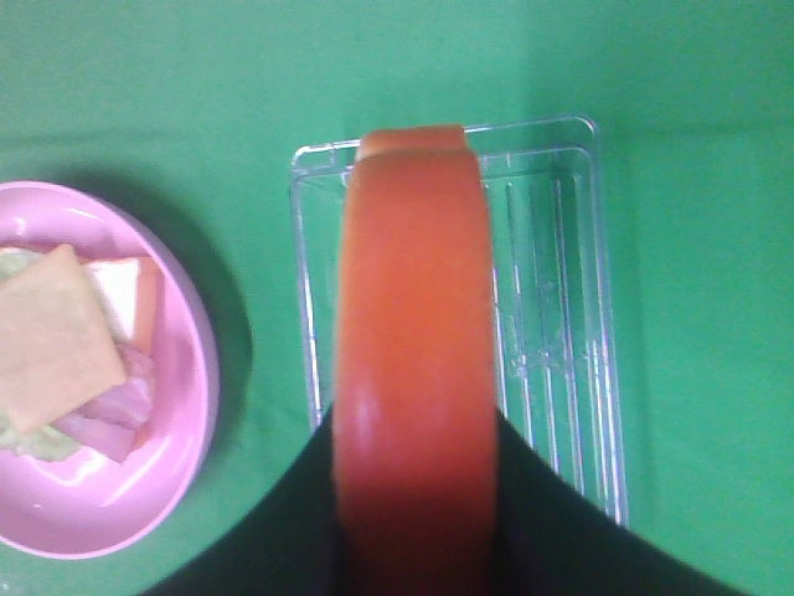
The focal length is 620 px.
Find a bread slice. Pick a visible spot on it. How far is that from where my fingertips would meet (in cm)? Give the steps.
Where the fingertips would meet: at (397, 436), depth ≈ 12.0 cm
Bread slice: at (58, 354), depth ≈ 33.8 cm
Forward = object depth - fingertip depth = 33.8 - 12.0 = 21.8 cm
Right of the fingertips ≈ -18.3 cm
Down from the fingertips ≈ 1.1 cm
Total distance = √(forward² + right² + down²) = √(21.8² + (-18.3)² + 1.1²) = 28.5 cm
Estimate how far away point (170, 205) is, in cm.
34.9
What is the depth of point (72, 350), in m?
0.337
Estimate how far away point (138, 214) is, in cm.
35.5
